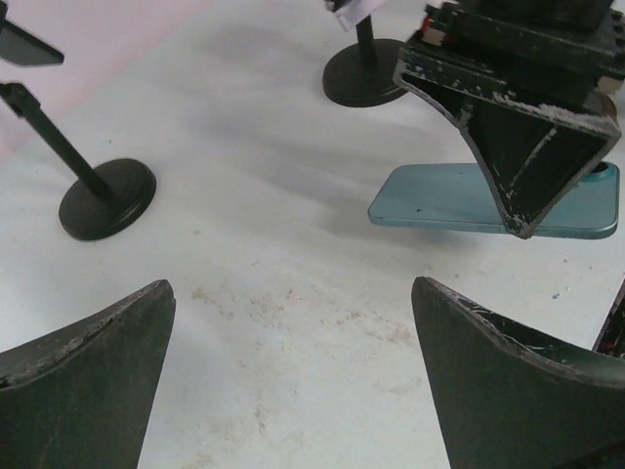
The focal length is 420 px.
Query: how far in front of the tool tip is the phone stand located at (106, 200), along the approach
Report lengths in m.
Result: Around 0.236 metres to go.
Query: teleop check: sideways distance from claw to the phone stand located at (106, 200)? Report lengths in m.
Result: Approximately 0.200 metres left.
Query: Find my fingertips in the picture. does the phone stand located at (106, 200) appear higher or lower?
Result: In the picture, the phone stand located at (106, 200) appears higher than the fingertips.
